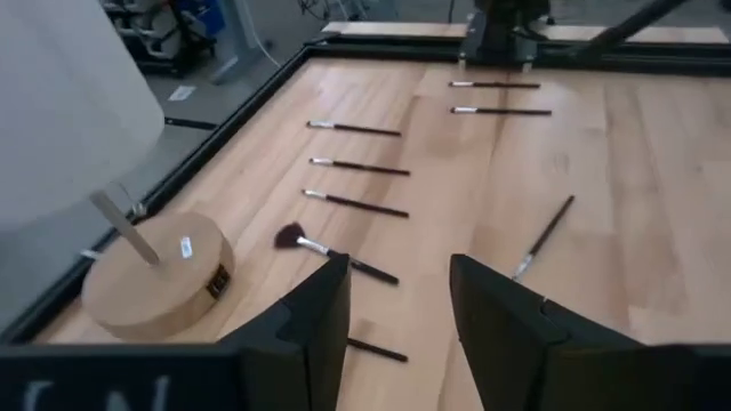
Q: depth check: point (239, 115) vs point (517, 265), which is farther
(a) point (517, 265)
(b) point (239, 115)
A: b
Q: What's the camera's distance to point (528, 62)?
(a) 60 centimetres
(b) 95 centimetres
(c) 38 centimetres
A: a
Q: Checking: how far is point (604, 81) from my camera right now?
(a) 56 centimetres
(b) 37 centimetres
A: a
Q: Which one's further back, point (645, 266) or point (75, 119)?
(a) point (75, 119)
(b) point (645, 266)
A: b
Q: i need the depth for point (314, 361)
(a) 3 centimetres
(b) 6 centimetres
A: b
